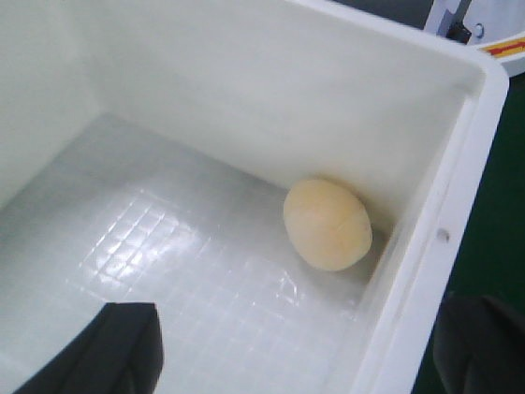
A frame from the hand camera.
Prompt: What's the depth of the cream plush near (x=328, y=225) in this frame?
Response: About 35.9 centimeters.

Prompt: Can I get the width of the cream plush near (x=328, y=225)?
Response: About 7.1 centimeters.

